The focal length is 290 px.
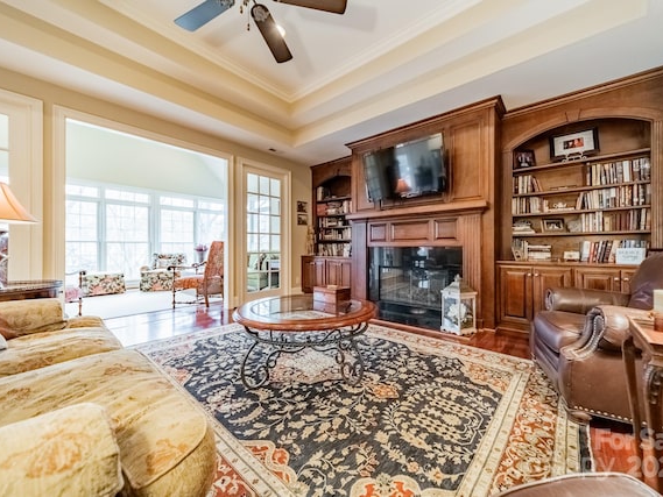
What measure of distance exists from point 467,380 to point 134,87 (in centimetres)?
404

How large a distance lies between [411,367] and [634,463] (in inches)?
49.1

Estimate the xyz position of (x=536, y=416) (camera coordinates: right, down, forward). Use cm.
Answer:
(114, 93, 157)

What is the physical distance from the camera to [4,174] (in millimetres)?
2836

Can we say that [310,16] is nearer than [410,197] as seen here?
Yes

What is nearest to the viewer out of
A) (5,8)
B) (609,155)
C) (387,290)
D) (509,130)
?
(5,8)

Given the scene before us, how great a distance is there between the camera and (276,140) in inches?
174

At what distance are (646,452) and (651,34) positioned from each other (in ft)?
9.69

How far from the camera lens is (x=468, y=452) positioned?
1.32 m

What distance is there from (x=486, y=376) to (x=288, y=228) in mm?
4094

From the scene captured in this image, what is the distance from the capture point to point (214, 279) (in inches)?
193

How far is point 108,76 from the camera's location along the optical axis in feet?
9.45

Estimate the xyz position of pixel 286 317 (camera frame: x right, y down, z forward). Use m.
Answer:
(-0.30, 0.47, 2.00)

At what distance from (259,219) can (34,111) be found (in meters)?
2.81

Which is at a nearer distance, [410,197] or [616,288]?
[616,288]

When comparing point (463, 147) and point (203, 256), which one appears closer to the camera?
point (463, 147)

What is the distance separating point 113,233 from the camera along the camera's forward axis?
6.98 m

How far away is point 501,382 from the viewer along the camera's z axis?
77.4 inches

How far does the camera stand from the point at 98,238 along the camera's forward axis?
6.79 meters

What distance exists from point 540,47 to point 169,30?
3.40m

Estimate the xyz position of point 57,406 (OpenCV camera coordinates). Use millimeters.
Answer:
(-866, 503, 961)

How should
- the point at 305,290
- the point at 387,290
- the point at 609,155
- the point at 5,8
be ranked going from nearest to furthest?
the point at 5,8
the point at 609,155
the point at 387,290
the point at 305,290

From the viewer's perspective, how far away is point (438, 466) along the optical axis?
1.25 m
